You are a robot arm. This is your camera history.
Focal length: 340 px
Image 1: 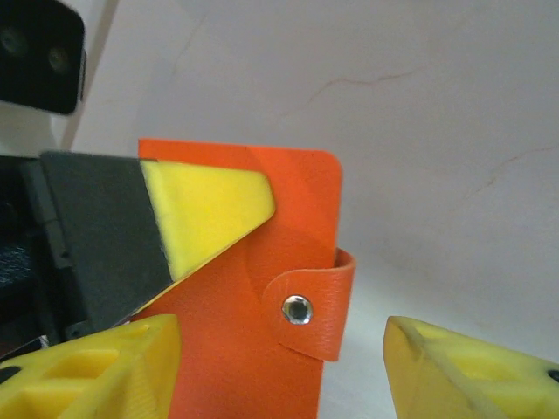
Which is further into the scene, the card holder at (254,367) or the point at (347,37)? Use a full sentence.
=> Measured from the camera, the farther of the card holder at (254,367) and the point at (347,37) is the point at (347,37).
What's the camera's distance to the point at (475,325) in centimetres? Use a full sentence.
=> The point at (475,325) lies at roughly 22.7 centimetres from the camera.
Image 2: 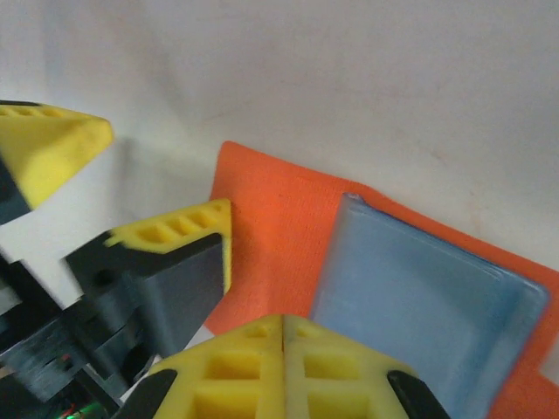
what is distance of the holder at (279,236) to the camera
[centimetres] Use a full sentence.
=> Seen from the camera, the holder at (279,236) lies at a depth of 16.0 centimetres.
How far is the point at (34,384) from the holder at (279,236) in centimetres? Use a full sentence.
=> The real-world distance between the point at (34,384) and the holder at (279,236) is approximately 10.6 centimetres.
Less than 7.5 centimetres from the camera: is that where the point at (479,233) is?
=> no
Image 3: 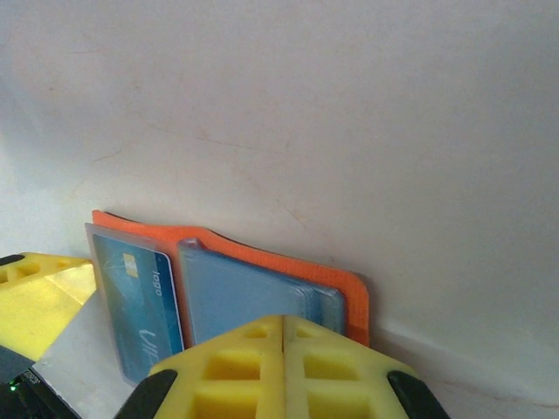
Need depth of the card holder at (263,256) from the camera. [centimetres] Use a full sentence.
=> The card holder at (263,256) appears at a camera distance of 11.7 centimetres.
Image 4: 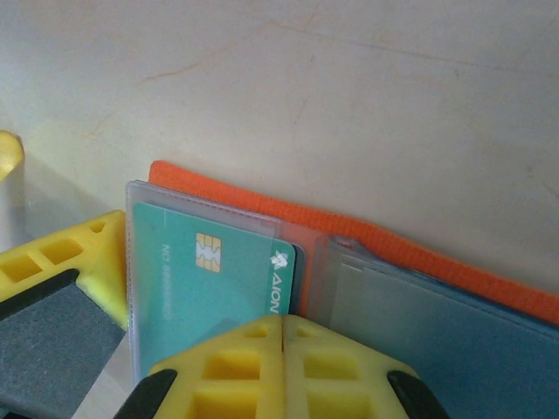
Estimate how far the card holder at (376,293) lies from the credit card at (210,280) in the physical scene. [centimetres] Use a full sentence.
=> The estimated distance from the card holder at (376,293) to the credit card at (210,280) is 4.7 centimetres.
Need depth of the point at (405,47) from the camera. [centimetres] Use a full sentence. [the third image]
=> The distance from the camera to the point at (405,47) comes out to 7.7 centimetres.
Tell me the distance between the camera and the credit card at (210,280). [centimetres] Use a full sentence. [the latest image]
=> The depth at the credit card at (210,280) is 9.8 centimetres.
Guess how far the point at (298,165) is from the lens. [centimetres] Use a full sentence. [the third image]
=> Along the camera's viewing axis, the point at (298,165) is 10.2 centimetres out.
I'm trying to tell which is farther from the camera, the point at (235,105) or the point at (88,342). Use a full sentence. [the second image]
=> From the camera's viewpoint, the farther of the point at (235,105) and the point at (88,342) is the point at (235,105).
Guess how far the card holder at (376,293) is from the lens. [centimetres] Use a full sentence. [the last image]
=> Seen from the camera, the card holder at (376,293) lies at a depth of 7.7 centimetres.
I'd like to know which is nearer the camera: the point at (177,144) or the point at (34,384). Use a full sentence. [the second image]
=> Of the point at (177,144) and the point at (34,384), the camera is closer to the point at (34,384).
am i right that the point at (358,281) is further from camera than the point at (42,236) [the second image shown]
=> no
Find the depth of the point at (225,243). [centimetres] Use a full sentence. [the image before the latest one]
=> Relative to the camera, the point at (225,243) sits at a depth of 12.7 centimetres.
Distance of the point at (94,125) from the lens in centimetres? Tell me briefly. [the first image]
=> The depth at the point at (94,125) is 50.2 centimetres.
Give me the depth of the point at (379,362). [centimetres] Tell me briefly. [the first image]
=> The point at (379,362) sits 25.5 centimetres from the camera.
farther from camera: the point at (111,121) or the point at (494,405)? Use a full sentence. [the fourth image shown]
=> Checking the point at (111,121) against the point at (494,405), the farther from the camera turns out to be the point at (111,121).
